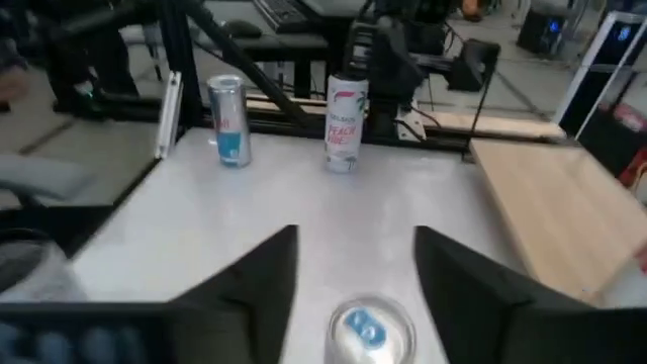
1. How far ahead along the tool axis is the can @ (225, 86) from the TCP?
About 41.6 cm.
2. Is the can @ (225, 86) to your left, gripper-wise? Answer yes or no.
Yes.
